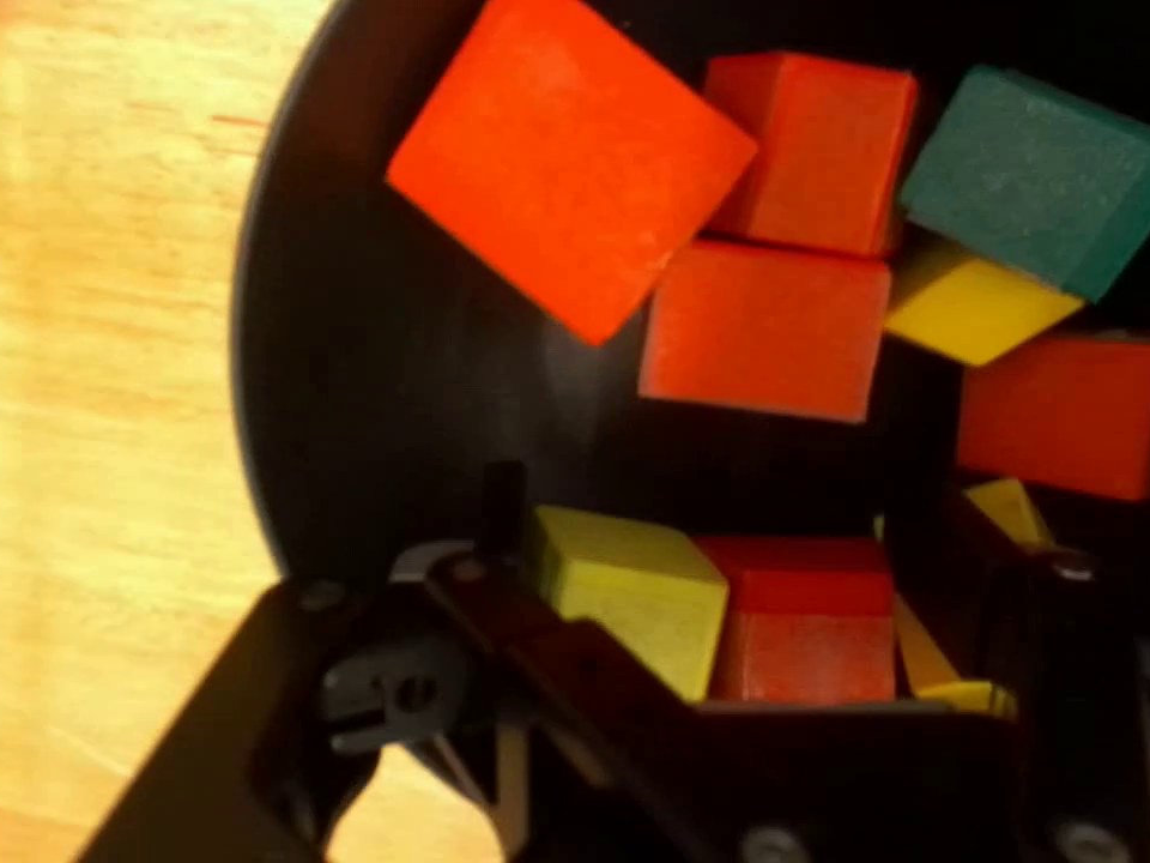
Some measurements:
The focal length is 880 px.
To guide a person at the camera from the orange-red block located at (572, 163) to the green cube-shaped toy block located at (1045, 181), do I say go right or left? Right.
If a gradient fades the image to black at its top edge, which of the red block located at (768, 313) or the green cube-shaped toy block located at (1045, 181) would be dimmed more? The green cube-shaped toy block.
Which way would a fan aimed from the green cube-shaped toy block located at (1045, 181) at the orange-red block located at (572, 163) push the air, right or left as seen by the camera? Left.
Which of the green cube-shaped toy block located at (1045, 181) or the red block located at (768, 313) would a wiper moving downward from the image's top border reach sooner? The green cube-shaped toy block.
